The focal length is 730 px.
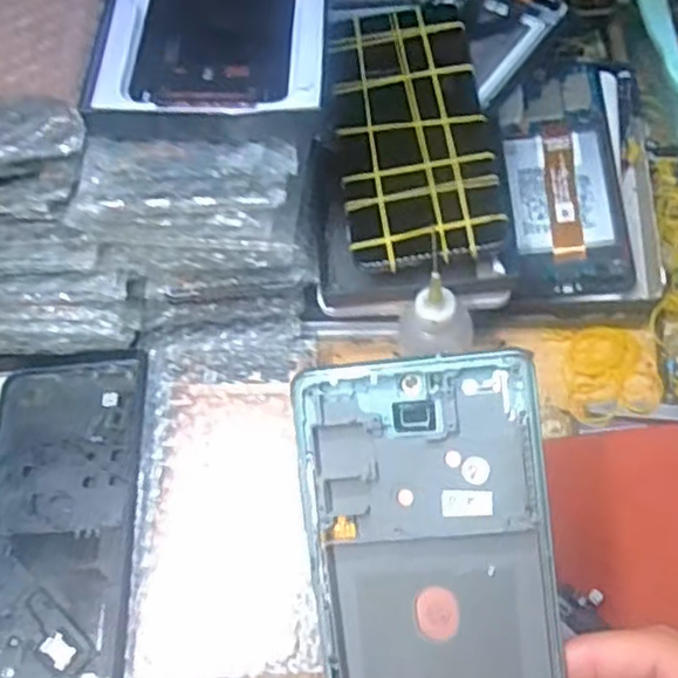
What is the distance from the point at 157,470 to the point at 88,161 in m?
0.151

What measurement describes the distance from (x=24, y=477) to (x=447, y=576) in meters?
0.252

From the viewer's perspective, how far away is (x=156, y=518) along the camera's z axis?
0.366m

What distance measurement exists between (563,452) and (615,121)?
0.206 metres

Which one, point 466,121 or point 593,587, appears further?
point 466,121

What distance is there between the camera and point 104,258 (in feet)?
1.225

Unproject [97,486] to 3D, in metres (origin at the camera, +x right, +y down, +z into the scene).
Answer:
(-0.121, 0.075, 0.379)

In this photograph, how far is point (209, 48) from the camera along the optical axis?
330 mm

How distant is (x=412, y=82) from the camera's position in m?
0.384

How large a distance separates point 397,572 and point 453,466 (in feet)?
0.124

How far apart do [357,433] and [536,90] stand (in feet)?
1.007

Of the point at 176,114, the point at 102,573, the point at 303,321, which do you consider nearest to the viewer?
the point at 176,114

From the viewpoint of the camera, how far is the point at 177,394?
39.3 cm

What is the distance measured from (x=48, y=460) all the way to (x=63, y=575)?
0.060 m

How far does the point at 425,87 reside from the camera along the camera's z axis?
38.1 centimetres

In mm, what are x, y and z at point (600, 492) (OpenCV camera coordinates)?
(134, 79, 360)

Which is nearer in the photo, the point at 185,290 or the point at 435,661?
the point at 435,661

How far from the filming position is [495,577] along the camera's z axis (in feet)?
0.717

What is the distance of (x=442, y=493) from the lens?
0.221m

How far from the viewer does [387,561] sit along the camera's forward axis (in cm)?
22.5

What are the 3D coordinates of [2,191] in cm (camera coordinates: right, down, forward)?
(-14.9, -6.5, 34.4)

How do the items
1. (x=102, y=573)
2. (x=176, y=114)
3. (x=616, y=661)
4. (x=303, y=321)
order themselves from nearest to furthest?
(x=616, y=661), (x=176, y=114), (x=102, y=573), (x=303, y=321)

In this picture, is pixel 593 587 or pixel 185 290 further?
pixel 185 290
